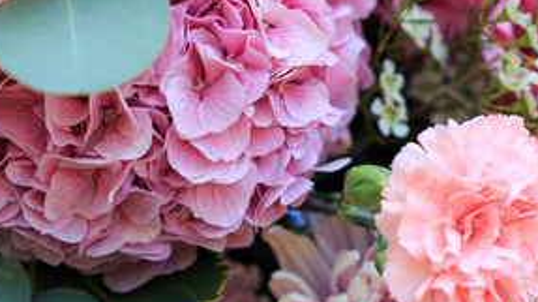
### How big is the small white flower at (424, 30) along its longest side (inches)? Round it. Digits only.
1

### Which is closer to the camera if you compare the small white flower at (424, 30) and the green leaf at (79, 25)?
green leaf

